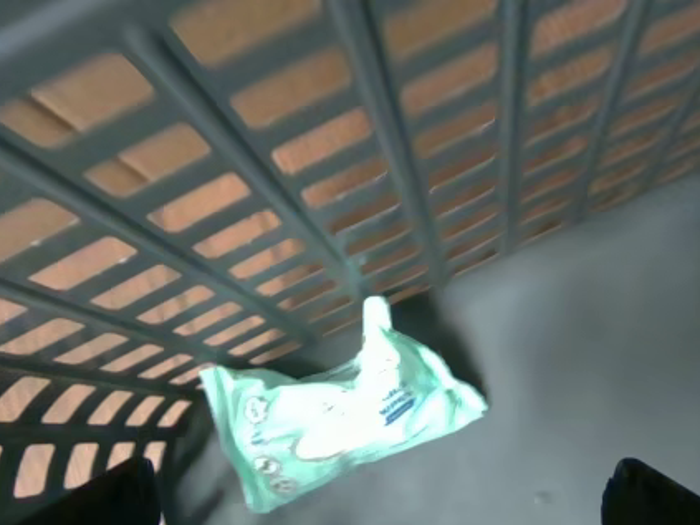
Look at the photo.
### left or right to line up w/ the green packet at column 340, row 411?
left

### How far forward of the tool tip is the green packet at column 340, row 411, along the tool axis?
12.6 cm

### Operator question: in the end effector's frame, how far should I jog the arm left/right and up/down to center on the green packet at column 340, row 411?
1.8 cm to the left, then 8.1 cm down

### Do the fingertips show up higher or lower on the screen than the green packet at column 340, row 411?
lower

